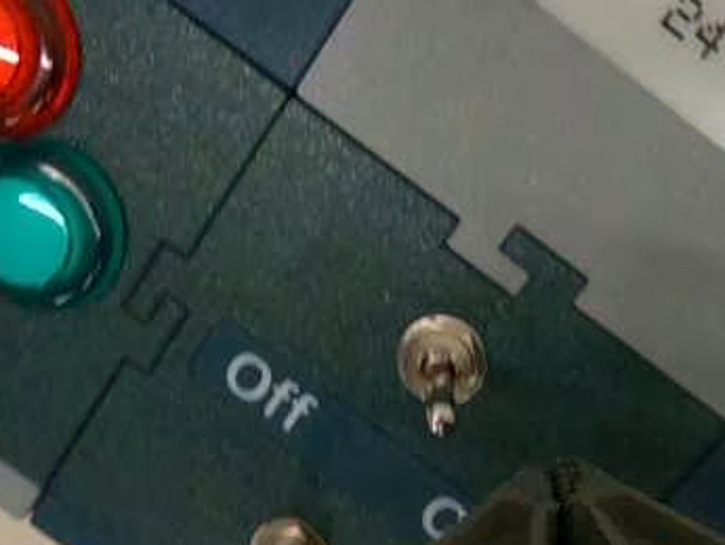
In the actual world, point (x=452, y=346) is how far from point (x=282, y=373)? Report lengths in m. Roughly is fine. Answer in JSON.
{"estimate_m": 0.03}
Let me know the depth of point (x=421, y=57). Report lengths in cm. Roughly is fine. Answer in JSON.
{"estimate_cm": 16}
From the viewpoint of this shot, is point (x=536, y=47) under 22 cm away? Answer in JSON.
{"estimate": true}
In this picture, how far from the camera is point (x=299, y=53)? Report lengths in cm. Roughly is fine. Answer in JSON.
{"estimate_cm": 16}
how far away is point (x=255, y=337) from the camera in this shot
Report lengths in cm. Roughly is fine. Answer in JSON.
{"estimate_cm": 18}
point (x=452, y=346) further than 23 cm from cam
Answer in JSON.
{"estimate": false}
